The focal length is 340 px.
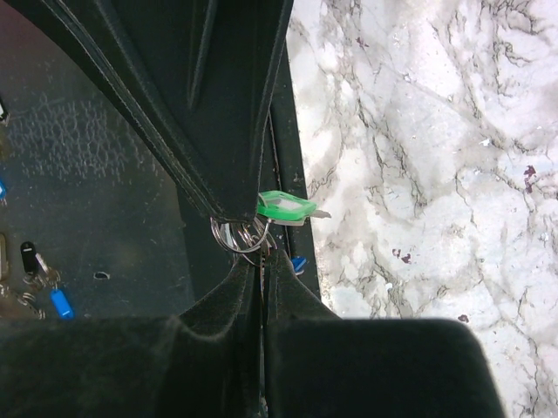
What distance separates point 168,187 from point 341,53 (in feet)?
0.81

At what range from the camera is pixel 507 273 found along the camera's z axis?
1.051 ft

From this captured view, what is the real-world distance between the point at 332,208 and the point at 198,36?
282mm

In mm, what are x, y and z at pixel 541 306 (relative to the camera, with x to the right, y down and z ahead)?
(243, 89, 315)

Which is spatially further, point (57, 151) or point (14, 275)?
point (14, 275)

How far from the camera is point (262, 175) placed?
383 mm

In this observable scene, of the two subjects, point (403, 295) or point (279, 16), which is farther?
point (403, 295)

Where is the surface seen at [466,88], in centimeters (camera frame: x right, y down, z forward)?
(17.3, -11.6, 31.7)

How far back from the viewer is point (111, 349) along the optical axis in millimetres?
31

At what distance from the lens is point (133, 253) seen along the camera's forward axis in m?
0.44

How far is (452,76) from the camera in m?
0.32

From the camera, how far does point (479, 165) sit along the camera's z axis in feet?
1.05

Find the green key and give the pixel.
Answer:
[285, 208]

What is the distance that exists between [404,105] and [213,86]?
28.2 centimetres

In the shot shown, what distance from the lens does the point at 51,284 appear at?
18.82 inches

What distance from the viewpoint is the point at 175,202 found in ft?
1.35

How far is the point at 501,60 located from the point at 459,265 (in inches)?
7.62

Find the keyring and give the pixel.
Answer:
(234, 238)
